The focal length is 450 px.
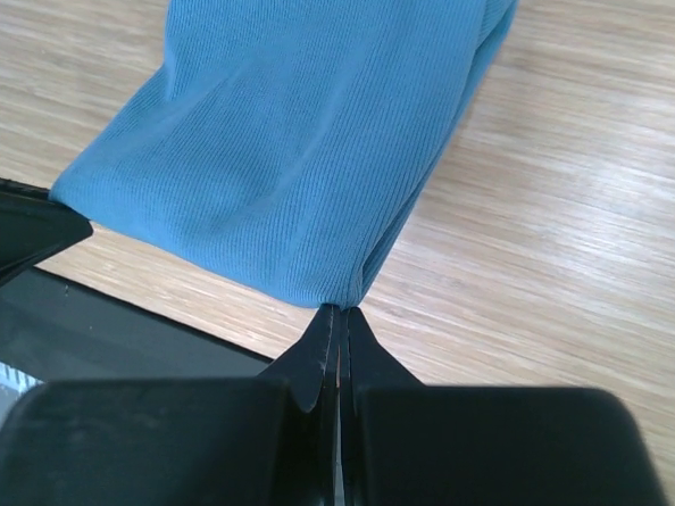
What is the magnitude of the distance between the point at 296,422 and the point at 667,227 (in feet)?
0.735

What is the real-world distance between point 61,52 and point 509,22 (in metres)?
0.260

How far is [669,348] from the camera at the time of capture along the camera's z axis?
8.51 inches

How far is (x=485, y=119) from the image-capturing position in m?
0.212

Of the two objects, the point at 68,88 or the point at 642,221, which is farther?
the point at 68,88

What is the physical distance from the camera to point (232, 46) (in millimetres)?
218

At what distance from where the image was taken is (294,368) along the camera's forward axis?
0.088 metres

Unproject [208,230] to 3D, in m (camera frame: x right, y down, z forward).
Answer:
(-0.048, -0.008, 0.166)

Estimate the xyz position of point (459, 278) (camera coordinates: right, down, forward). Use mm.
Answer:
(66, 14, 240)

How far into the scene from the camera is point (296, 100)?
198 millimetres

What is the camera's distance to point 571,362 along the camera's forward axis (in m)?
0.235

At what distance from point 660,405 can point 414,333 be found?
13.3 cm

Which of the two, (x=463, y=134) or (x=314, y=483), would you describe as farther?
(x=463, y=134)

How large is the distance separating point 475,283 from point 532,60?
11.2 centimetres

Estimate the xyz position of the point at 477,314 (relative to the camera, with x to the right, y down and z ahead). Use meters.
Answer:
(0.078, 0.034, 0.243)

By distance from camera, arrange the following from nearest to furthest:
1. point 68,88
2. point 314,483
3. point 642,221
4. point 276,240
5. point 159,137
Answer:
point 314,483, point 276,240, point 159,137, point 642,221, point 68,88

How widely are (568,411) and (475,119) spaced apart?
0.662 feet

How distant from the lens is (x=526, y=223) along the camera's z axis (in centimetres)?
22.1

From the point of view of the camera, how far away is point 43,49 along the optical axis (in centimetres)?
28.0

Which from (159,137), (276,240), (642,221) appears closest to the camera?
(276,240)

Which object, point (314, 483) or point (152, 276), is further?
point (152, 276)

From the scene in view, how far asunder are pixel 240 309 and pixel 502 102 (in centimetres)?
19.8

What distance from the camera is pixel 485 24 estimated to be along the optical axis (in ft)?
0.634
